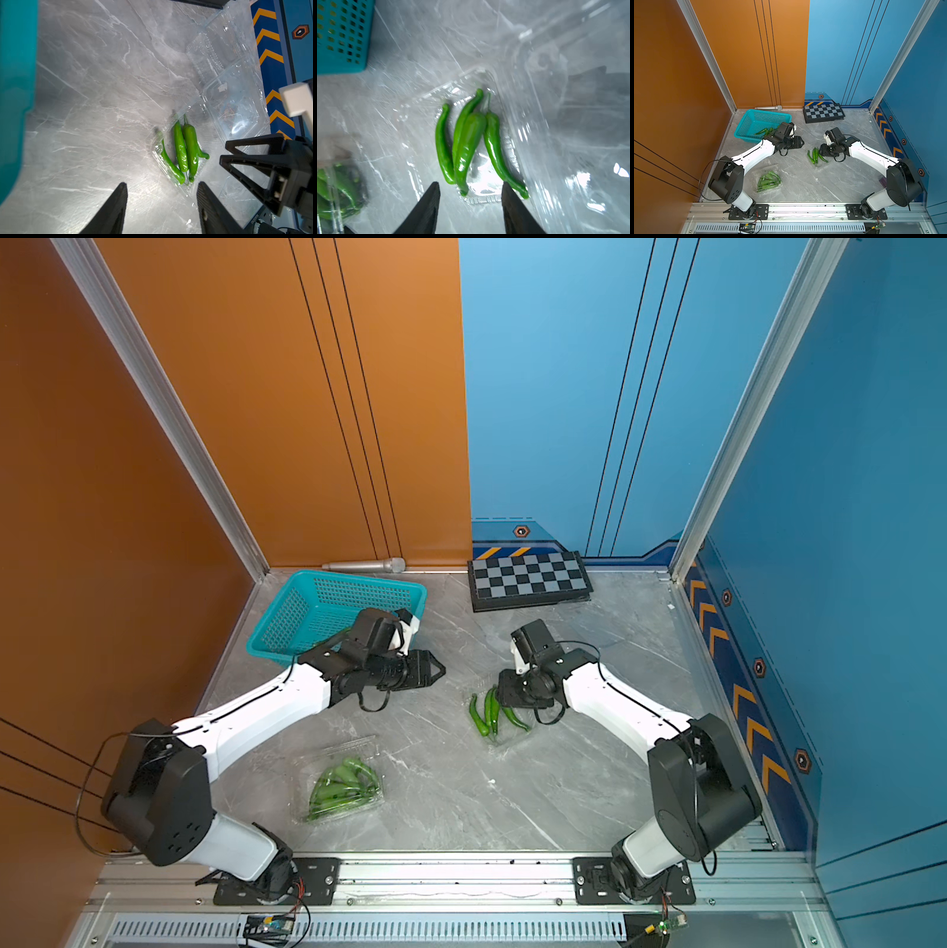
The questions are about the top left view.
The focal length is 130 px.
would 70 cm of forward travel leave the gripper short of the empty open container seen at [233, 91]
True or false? false
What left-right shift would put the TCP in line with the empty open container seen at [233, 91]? right 21 cm
